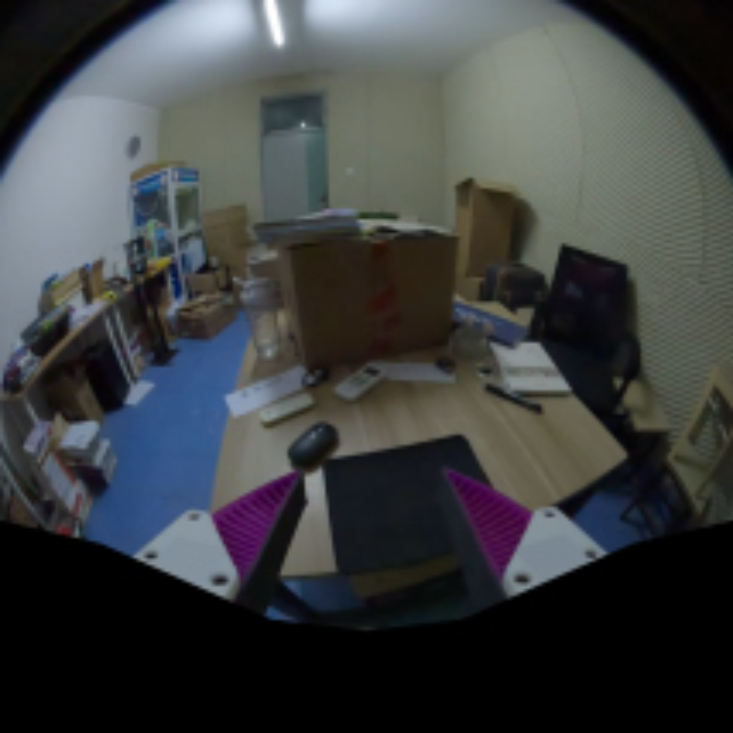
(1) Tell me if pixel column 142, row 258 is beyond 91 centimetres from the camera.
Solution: Yep
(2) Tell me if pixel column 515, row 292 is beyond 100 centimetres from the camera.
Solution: Yep
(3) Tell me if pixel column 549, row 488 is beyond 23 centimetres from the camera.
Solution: Yep
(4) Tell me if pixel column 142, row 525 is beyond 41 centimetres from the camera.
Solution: Yep
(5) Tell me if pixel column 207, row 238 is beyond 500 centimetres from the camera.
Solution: Nope
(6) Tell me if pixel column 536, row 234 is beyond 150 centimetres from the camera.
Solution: Yep
